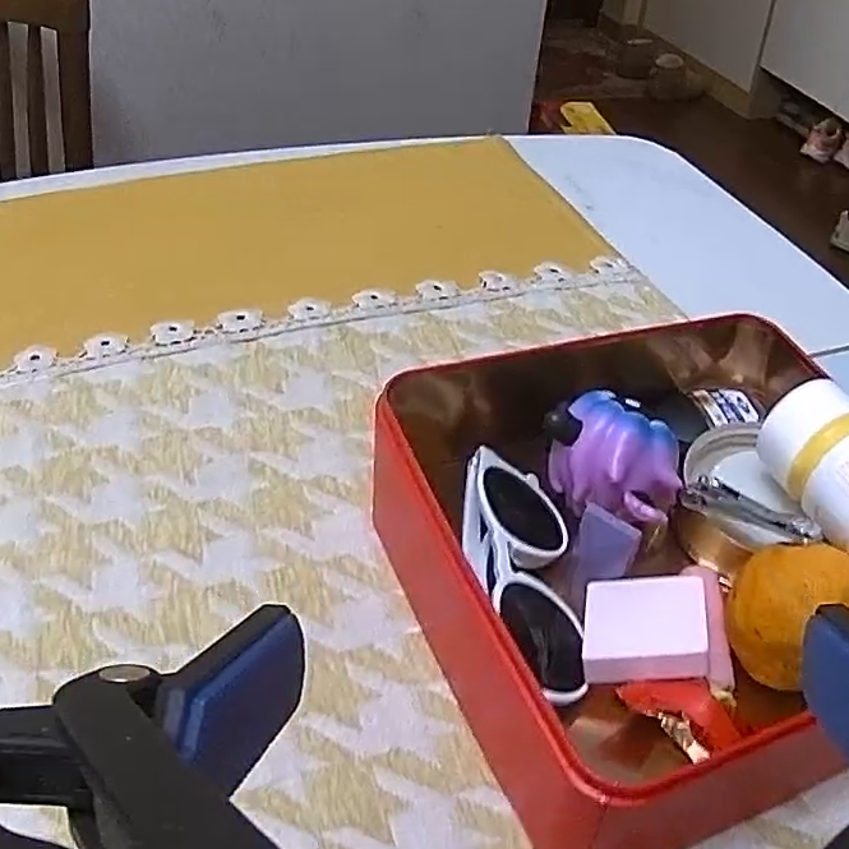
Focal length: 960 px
Of the purple toy and the red-rimmed tin box, the more distant from the viewpoint is the purple toy.
The real-world width of the pink block seen at (645, 626) is close to 0.04 m.
From the lens, the pink block seen at (645, 626) is about 0.31 m away.
